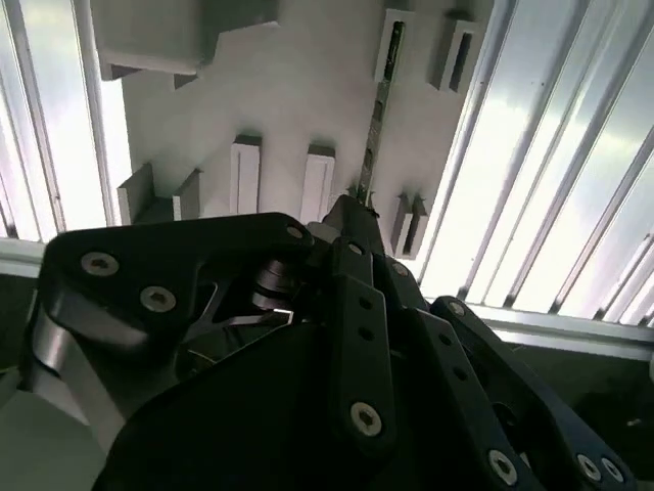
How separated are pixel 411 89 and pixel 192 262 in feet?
0.65

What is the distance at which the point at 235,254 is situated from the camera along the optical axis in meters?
0.10

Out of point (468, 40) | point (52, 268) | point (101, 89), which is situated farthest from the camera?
point (101, 89)

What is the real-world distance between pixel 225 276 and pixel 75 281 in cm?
3.6

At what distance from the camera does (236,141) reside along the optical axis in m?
0.25

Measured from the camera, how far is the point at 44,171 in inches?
11.23

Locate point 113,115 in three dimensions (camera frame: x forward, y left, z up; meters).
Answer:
(0.261, 0.138, 0.083)

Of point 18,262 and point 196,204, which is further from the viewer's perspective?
point 18,262

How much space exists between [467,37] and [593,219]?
170 millimetres

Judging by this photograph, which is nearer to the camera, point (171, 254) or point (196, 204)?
point (171, 254)

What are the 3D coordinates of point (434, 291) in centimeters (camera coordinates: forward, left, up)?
(32.8, -8.9, -3.9)

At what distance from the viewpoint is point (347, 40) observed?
228mm

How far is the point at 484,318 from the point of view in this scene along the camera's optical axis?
1.131 ft

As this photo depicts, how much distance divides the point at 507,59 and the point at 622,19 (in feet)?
0.21

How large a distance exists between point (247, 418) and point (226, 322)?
0.04 meters

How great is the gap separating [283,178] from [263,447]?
22.4 cm

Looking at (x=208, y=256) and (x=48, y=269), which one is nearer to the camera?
(x=48, y=269)

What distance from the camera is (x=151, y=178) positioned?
10.79 inches

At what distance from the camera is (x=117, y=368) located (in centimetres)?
7.0

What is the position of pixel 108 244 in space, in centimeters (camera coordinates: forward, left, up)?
(7.9, 4.3, -0.1)

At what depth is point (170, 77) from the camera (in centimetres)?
20.6

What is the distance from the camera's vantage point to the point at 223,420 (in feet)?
0.20

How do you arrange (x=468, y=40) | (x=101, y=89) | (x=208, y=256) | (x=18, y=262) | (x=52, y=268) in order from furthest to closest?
(x=18, y=262)
(x=101, y=89)
(x=468, y=40)
(x=208, y=256)
(x=52, y=268)
